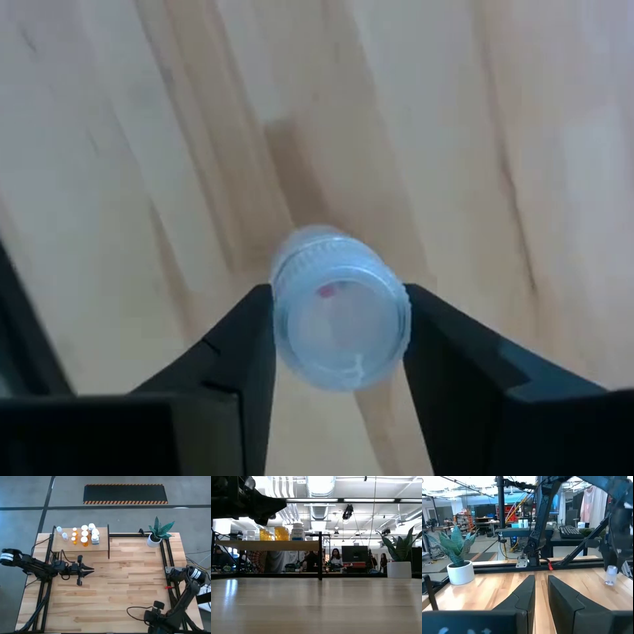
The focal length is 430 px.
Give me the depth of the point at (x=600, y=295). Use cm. 17.5
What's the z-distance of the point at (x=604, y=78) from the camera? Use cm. 16.4
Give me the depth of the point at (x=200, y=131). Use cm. 15.0
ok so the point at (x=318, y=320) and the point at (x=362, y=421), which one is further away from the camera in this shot point at (x=362, y=421)
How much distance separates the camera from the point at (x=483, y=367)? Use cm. 6.6
